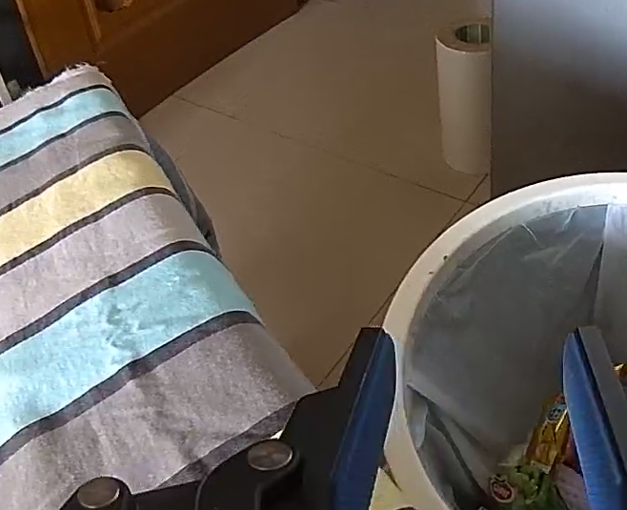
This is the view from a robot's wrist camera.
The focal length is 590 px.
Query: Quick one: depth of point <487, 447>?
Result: ~330 mm
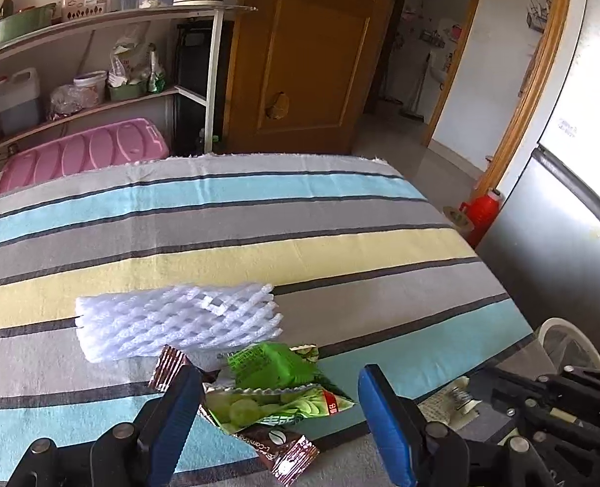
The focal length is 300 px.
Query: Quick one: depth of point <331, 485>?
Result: ~113 mm
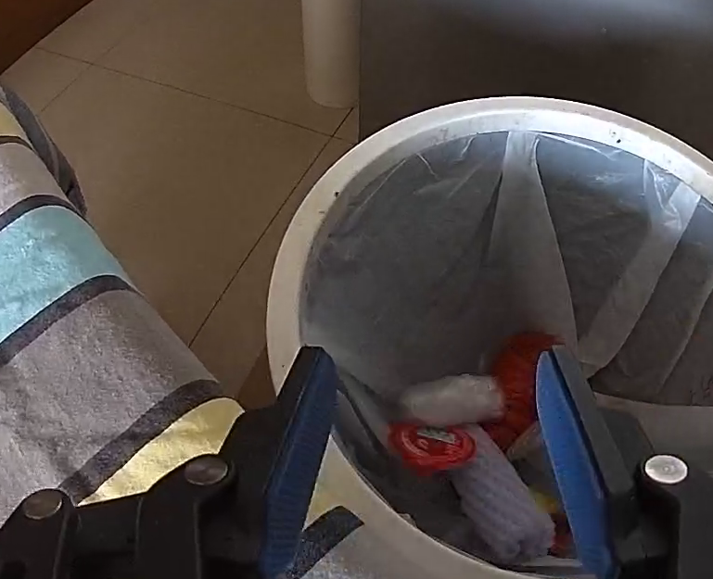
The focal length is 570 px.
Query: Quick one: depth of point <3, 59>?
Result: ~1042 mm
